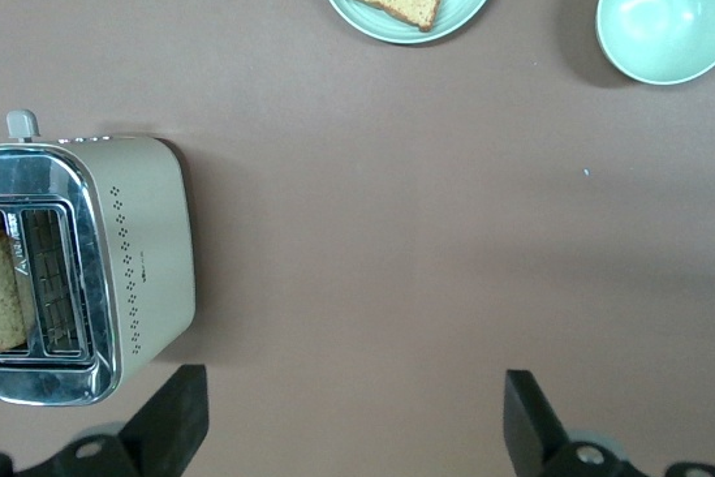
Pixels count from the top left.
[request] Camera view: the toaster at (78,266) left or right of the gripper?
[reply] left
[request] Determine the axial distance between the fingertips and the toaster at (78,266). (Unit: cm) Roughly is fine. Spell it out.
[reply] twenty-eight centimetres
